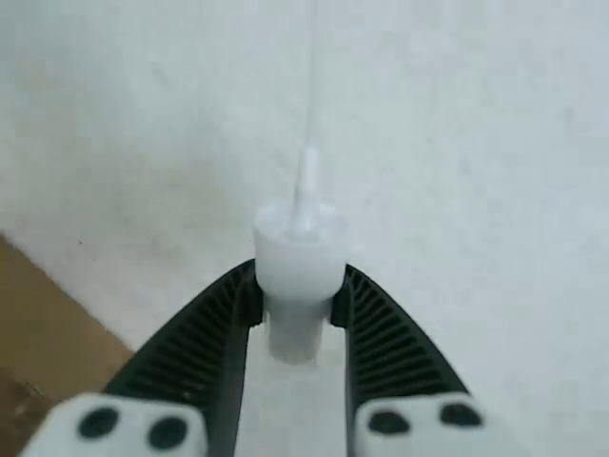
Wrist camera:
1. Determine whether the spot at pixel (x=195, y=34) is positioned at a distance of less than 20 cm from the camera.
Yes.
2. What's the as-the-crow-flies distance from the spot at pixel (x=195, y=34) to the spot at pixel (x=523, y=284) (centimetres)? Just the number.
17.3
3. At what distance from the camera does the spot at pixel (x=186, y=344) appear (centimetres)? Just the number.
9.6
